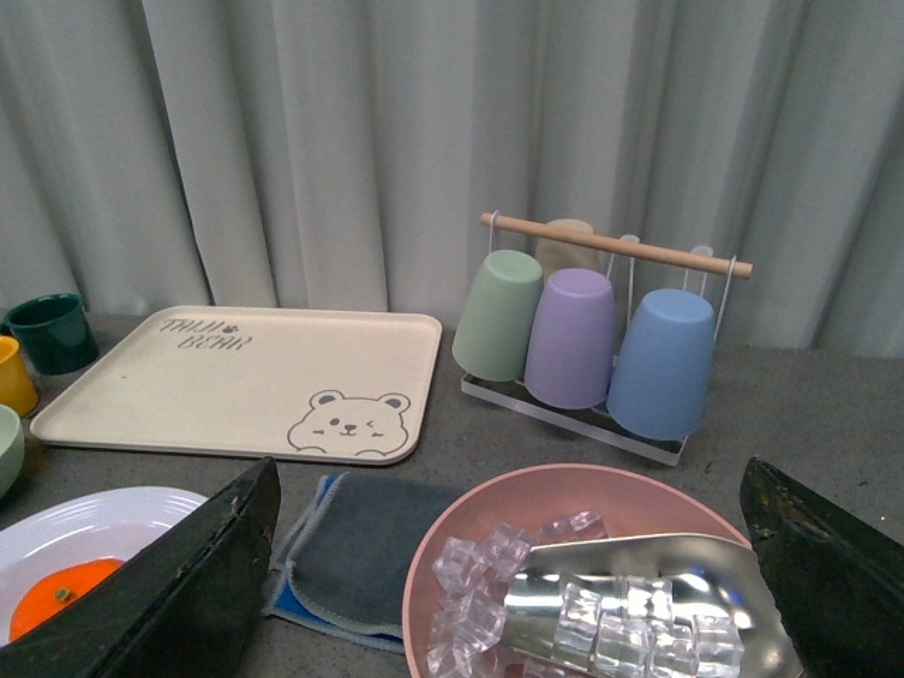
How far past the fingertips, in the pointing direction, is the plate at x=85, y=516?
226 millimeters
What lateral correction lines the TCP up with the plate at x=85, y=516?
289 millimeters to the left
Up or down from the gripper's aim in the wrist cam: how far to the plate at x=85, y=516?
255 millimeters down
